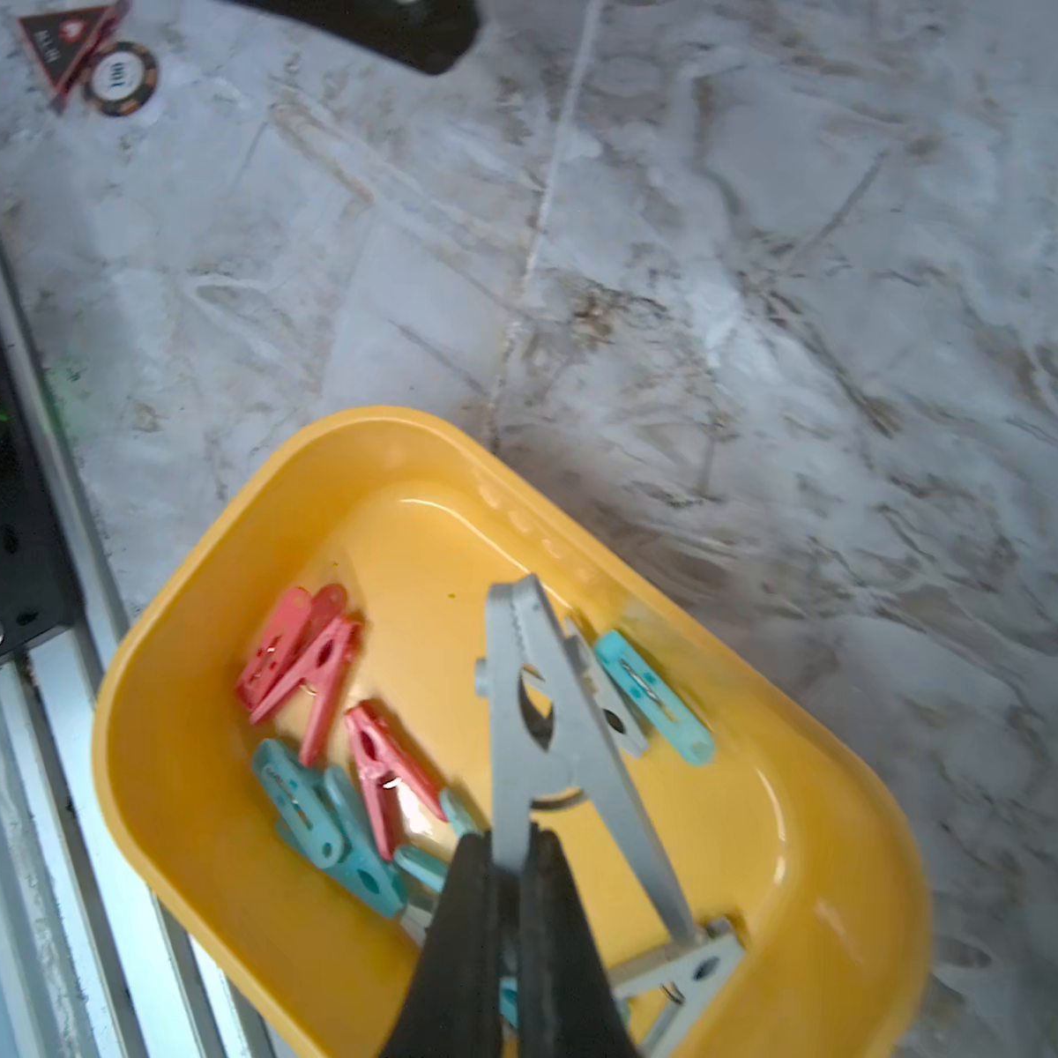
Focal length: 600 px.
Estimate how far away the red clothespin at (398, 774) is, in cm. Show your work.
Actual size ≈ 2.4 cm
Opposite edges: (361, 785), (422, 768)
Size in pixels = √((422 − 361)² + (785 − 768)²) = 63 px
Distance = focal length × actual size ÷ size in pixels = 600 × 2.4 ÷ 63 = 22.9 cm
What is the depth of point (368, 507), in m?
0.256
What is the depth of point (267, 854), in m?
0.223
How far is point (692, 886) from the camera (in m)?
0.229
